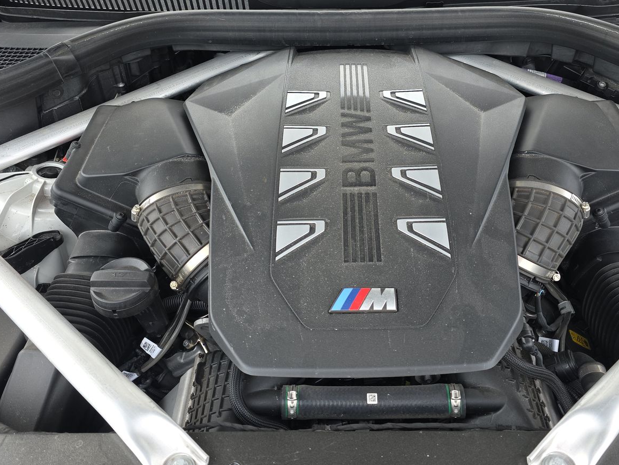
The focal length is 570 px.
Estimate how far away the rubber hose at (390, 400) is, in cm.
64.0
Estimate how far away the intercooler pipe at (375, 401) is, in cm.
64.0
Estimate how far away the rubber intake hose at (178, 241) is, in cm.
76.0
